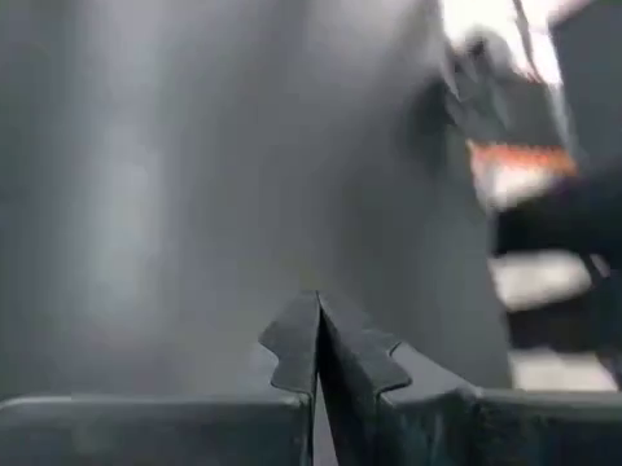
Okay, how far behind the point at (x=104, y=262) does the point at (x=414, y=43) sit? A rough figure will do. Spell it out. six inches
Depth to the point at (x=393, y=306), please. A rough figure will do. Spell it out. eleven inches
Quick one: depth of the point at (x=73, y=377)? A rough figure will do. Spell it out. eight inches
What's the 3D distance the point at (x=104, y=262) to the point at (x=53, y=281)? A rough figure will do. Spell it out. one inch
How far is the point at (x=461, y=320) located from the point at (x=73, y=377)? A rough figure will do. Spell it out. ten inches
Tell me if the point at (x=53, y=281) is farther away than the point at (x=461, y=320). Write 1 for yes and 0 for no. 0
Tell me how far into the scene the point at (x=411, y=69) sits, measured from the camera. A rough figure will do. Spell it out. fifteen inches
